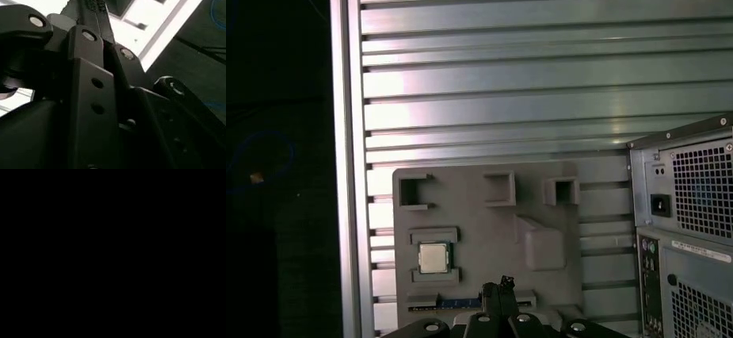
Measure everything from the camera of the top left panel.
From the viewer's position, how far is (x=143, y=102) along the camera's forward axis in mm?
104

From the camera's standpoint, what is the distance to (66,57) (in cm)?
11.1

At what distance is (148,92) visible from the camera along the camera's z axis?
109 millimetres

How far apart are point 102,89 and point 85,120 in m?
0.02

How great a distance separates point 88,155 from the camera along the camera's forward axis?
0.07m

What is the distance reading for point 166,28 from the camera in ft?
1.40

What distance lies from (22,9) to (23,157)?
0.06 metres

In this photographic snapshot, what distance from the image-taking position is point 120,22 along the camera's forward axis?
1.358 feet

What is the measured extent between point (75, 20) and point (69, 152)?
8.5 centimetres

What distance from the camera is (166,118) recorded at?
3.92 inches

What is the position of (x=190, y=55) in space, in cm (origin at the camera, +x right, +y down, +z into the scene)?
(31.9, -12.4, 153.1)

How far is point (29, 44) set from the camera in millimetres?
110

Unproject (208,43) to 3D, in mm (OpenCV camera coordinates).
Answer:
(390, -173, 1507)

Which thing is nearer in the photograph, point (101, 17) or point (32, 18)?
point (32, 18)

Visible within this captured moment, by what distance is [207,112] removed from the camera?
0.422ft

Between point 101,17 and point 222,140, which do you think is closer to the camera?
point 222,140

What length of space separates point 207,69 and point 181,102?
1.51 meters

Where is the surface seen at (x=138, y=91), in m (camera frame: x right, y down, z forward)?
(0.007, 0.002, 0.109)

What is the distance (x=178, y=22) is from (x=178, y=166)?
354 mm

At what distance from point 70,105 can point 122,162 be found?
1.9 centimetres
